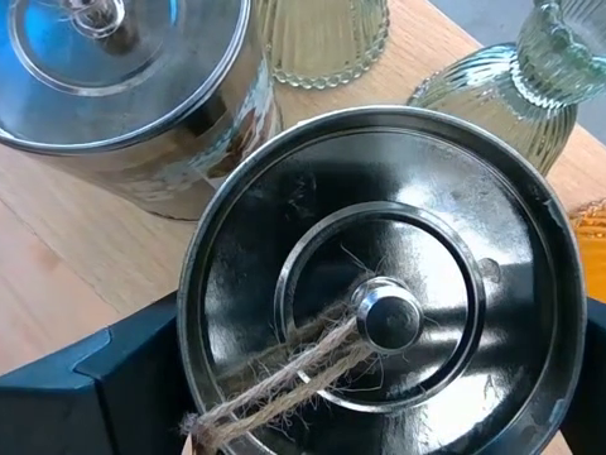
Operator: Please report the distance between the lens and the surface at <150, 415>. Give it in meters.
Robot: About 0.074 m
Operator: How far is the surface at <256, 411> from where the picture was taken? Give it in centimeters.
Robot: About 7.6 cm
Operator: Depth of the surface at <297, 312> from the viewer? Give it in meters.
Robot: About 0.077 m
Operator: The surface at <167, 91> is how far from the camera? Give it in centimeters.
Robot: About 9.6 cm
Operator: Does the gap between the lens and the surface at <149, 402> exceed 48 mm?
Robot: Yes
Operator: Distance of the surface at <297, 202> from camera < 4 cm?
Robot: No
